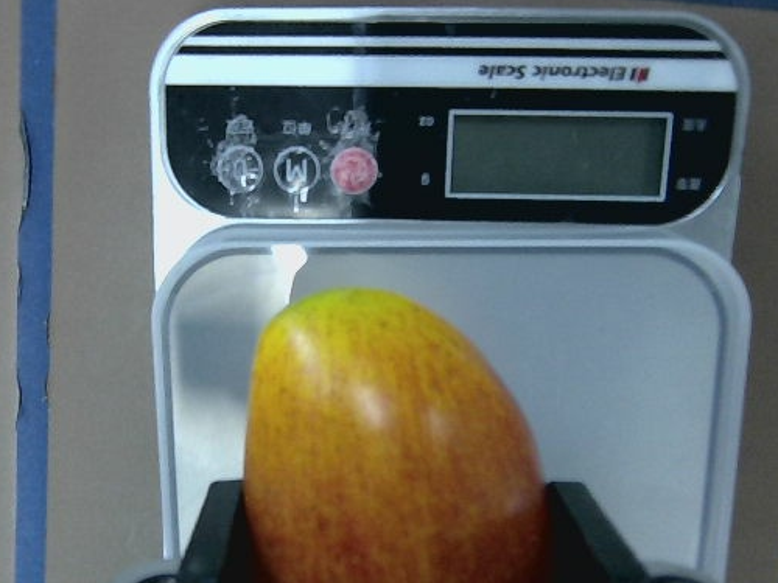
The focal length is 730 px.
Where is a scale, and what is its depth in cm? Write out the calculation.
Pixel: (523, 171)
Edges: (157, 291), (746, 298)
Apparent span = √((746 - 157)² + (298 - 291)²) = 589 px
Real span ≈ 15.0 cm
Depth = focal length × real span / apparent span = 730 × 15.0 / 589 = 18.6 cm
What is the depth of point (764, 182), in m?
0.207
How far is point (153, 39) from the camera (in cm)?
20.1
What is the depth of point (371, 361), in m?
0.136
